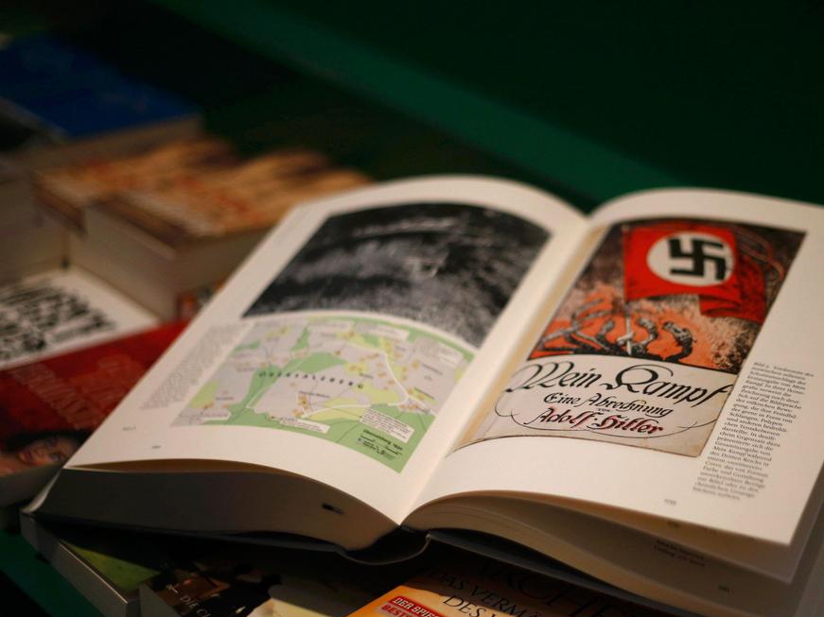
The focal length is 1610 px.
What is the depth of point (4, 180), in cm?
90.1
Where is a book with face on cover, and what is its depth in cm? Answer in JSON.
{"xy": [35, 412], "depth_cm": 76.1}
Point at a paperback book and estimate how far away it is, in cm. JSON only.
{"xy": [58, 101], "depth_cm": 106.4}
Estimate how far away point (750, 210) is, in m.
0.76
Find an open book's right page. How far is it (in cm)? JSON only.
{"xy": [692, 368], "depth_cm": 67.8}
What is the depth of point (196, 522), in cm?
70.5
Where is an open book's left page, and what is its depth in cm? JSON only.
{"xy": [350, 342], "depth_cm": 73.5}
